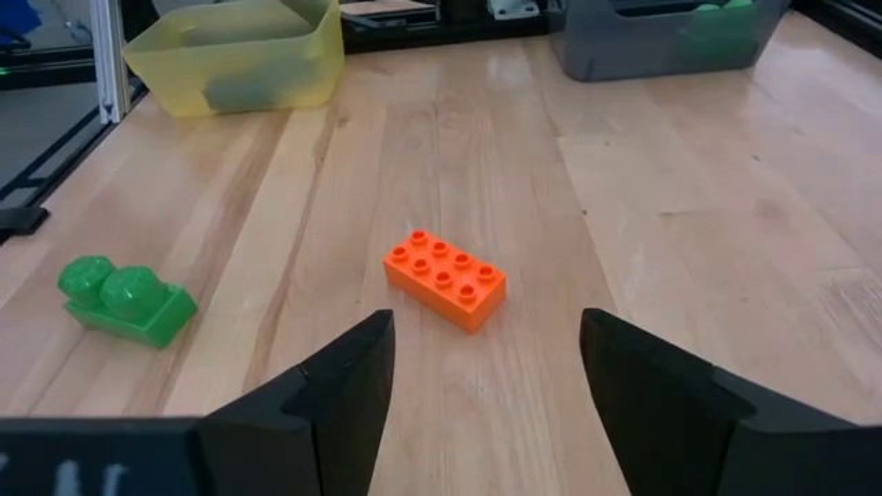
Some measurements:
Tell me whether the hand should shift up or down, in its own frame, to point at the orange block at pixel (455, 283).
down
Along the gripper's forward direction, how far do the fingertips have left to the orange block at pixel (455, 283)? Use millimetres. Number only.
115
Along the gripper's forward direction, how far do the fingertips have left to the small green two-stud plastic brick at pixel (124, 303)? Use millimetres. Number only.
107
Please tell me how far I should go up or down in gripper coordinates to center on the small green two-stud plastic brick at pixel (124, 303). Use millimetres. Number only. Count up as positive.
-49
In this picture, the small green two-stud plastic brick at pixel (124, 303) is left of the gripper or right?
left
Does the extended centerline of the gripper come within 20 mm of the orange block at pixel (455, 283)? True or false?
false
